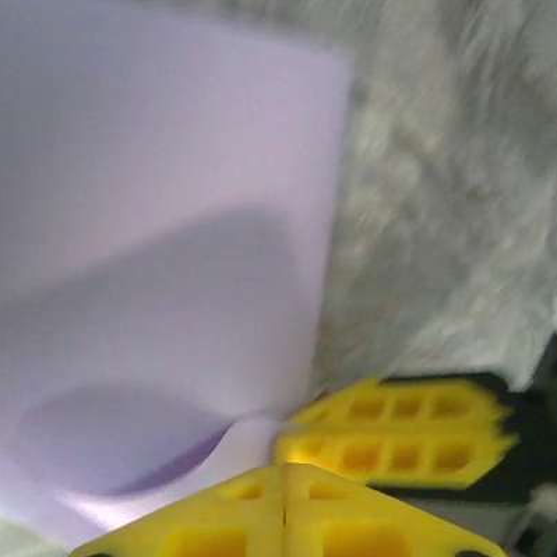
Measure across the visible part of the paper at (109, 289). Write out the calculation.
True size: about 12.1 cm
Opposite edges: (75, 541), (148, 3)
Apparent size = sqrt((148 - 75)^2 + (541 - 3)^2) = 543 px
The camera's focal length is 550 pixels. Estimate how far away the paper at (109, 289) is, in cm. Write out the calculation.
Distance from the camera = focal length * true size / apparent size = 550 * 12.1 / 543 = 12.3 cm
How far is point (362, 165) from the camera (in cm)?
17.6
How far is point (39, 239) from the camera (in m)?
0.108
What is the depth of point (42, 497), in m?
0.118
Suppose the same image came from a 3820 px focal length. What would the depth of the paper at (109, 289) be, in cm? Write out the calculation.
Distance from the camera = focal length * true size / apparent size = 3820 * 12.1 / 543 = 85.1 cm
